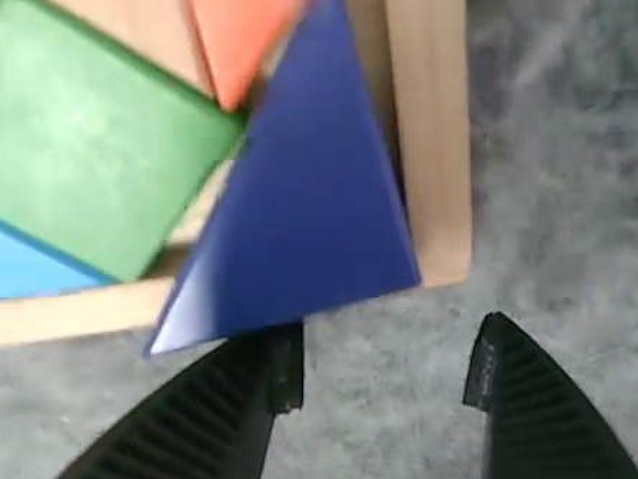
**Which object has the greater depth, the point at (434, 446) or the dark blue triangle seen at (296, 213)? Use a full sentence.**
In this photo, of the point at (434, 446) and the dark blue triangle seen at (296, 213), the more distant one is the point at (434, 446).

